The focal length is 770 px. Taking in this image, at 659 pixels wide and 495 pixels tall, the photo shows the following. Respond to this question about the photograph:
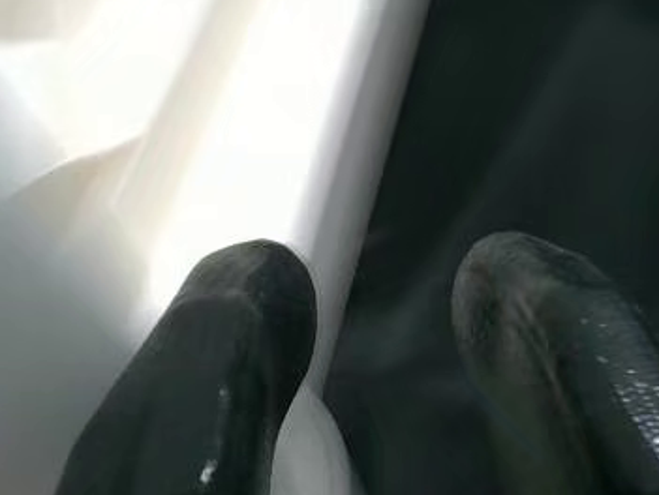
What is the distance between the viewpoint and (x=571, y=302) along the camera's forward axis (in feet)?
0.235

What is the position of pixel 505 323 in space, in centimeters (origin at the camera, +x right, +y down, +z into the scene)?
(1.8, 0.8, 7.8)

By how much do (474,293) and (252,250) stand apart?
0.027 m

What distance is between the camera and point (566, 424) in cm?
6.4

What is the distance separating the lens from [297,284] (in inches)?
3.50

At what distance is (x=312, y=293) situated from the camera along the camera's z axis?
0.312ft

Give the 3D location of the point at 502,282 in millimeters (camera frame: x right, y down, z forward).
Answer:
(18, 4, 81)

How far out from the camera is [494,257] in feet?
0.287

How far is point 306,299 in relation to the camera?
0.090m

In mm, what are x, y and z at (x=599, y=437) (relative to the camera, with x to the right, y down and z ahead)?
(21, 15, 60)

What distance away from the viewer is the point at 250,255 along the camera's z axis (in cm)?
9.1

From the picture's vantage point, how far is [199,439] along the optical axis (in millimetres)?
60

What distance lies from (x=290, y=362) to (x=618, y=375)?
0.032 meters

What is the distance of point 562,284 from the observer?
0.075 meters
